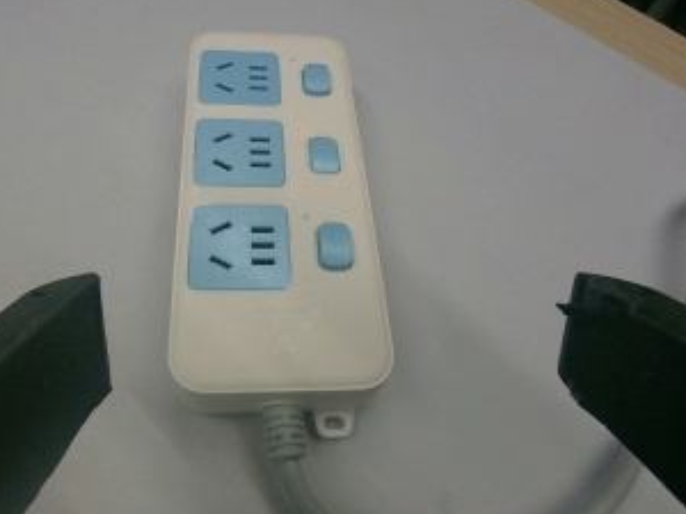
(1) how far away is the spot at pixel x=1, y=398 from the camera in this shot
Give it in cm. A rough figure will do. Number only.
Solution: 6
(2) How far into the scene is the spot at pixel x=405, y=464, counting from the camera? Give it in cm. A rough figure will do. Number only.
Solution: 17
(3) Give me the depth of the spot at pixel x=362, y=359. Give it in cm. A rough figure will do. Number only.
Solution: 16
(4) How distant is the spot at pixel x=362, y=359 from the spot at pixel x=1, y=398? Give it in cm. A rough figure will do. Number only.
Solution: 11
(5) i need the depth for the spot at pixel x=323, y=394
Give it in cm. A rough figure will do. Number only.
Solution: 15
